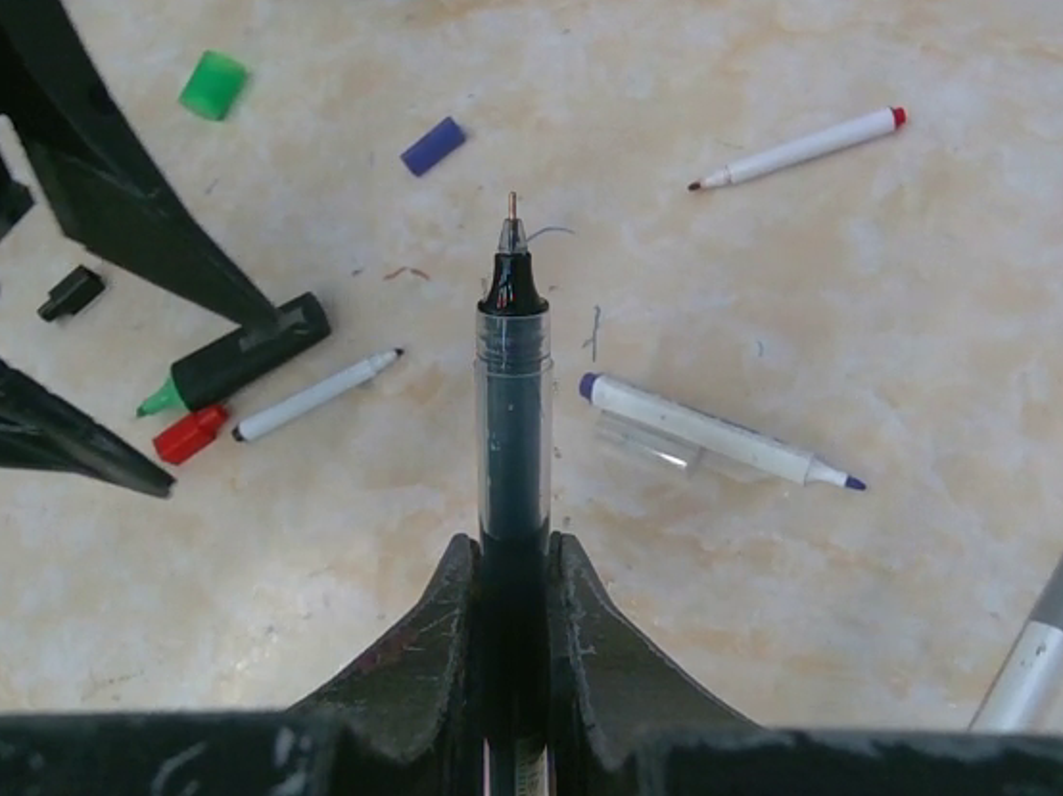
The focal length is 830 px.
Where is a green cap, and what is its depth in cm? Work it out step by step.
Pixel: (215, 81)
Opposite edges: (197, 114), (230, 58)
Size in pixels = √((230 − 197)² + (114 − 58)²) = 65 px
Physical size ≈ 3.4 cm
Depth = focal length × physical size / size in pixels = 830 × 3.4 / 65 = 43.4 cm
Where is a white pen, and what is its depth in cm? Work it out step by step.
Pixel: (267, 421)
Opposite edges: (235, 436), (401, 353)
Size in pixels = √((401 − 235)² + (436 − 353)²) = 186 px
Physical size ≈ 8.3 cm
Depth = focal length × physical size / size in pixels = 830 × 8.3 / 186 = 37.0 cm
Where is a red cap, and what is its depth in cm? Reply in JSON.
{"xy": [188, 436], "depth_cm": 37.0}
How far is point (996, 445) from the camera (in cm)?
29.0
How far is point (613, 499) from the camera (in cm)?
32.0
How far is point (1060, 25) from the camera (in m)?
0.328
